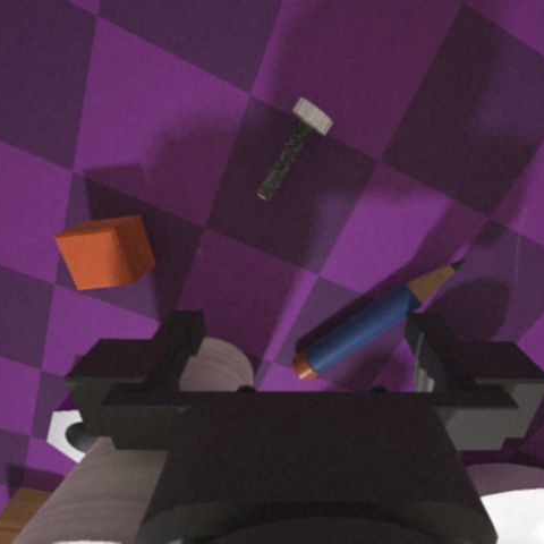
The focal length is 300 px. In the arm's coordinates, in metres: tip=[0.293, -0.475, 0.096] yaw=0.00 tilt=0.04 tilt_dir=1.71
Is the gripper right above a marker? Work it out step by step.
Marker: at (370, 322)
Going straight down, the gripper lands at: (304, 301)
Error right in the image ≈ 0.029 m
Error up in the image ≈ -0.003 m
Image right, in the arm's axes = (cos(yaw), sin(yaw)) = (cos(0.00), sin(0.00)) = (1.000, 0.000)
Image up, in the arm's axes = (-sin(yaw), cos(yaw)) = (0.000, 1.000)
Move = error right × image right + error up × image up = 0.029 × (1.000, 0.000) + (-0.003) × (0.000, 1.000) = (0.029, -0.003) m
New position = tip + move = (0.293, -0.475) + (0.029, -0.003) = (0.322, -0.478) m
Length of the move = √(0.029² + (-0.003)²) = 0.029 m
Lined up (within 0.02 m)? 0.029 ≥ 0.02, so no
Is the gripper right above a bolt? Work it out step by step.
Bolt: at (307, 125)
Going straight down, the gripper lands at: (304, 301)
Error right in the image ≈ -0.001 m
Error up in the image ≈ 0.076 m
Image right, in the arm's axes = (cos(yaw), sin(yaw)) = (cos(0.00), sin(0.00)) = (1.000, 0.000)
Image up, in the arm's axes = (-sin(yaw), cos(yaw)) = (0.000, 1.000)
Move = error right × image right + error up × image up = -0.001 × (1.000, 0.000) + 0.076 × (0.000, 1.000) = (-0.001, 0.076) m
New position = tip + move = (0.293, -0.475) + (-0.001, 0.076) = (0.292, -0.399) m
Length of the move = √((-0.001)² + 0.076²) = 0.076 m
Lined up (within 0.02 m)? 0.076 ≥ 0.02, so no
